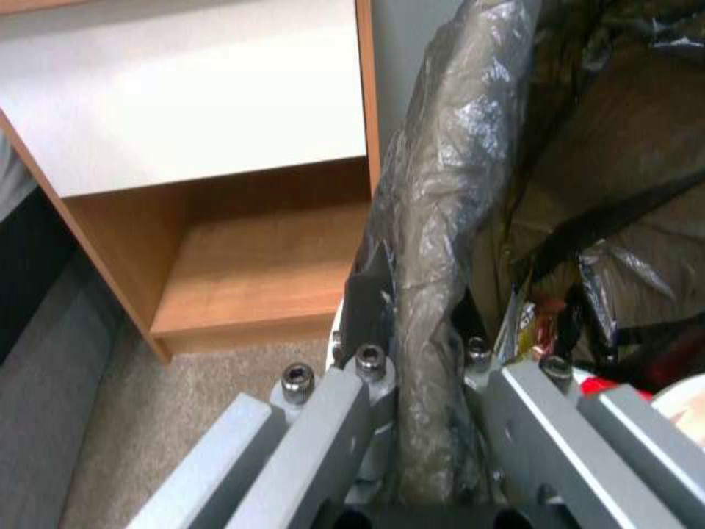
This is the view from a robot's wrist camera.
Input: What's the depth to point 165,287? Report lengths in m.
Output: 0.587 m or so.
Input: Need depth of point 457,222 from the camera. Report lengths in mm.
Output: The depth is 92 mm.
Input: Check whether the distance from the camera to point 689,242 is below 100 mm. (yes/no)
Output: No.
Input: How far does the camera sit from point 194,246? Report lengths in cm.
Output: 63.2 cm or so.
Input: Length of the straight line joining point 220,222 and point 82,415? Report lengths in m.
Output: About 0.304 m.
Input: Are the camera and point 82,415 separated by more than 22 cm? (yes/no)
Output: Yes.
